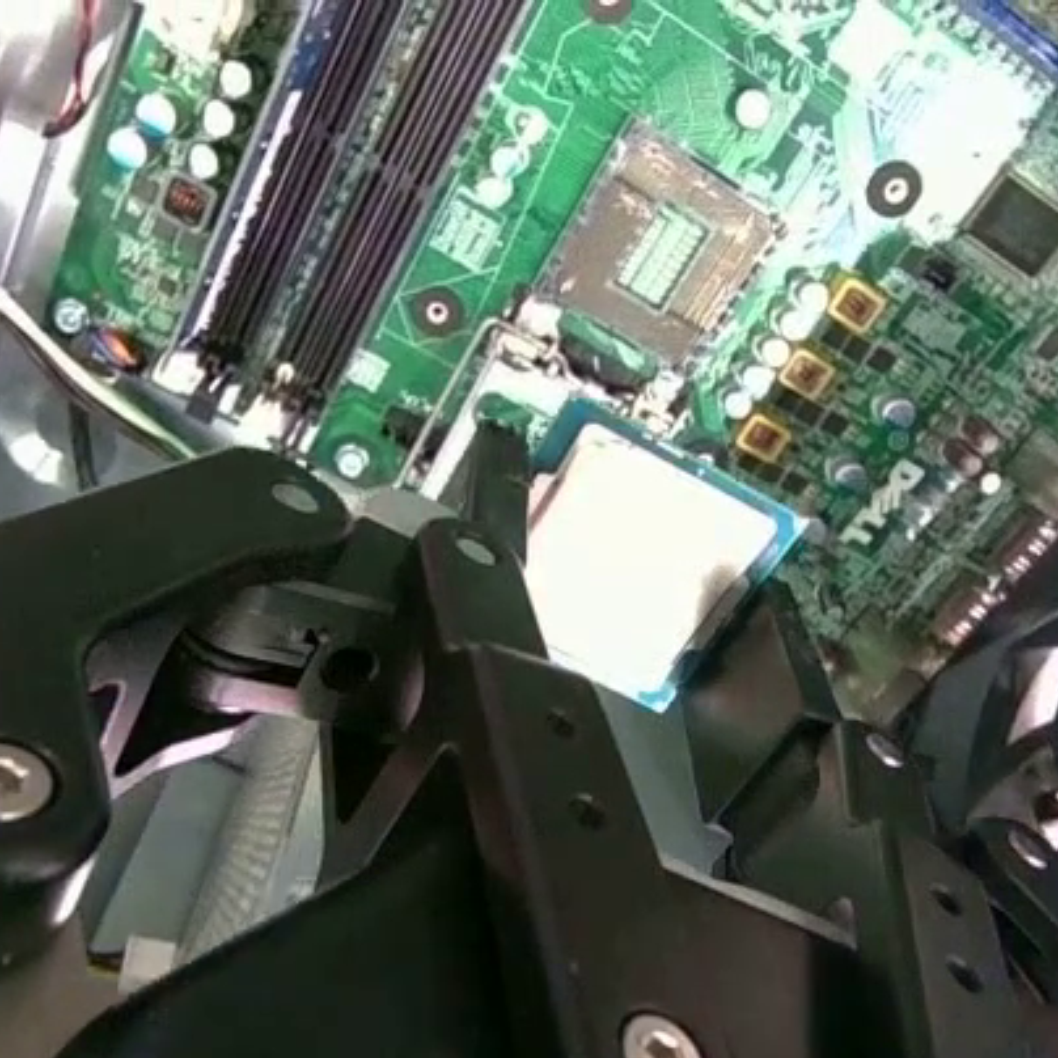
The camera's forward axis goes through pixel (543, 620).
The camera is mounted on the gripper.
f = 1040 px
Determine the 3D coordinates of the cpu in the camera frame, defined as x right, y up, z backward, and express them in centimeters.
1.6, 0.9, -14.8
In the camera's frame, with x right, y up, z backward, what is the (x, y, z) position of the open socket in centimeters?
2.7, 8.4, -23.1
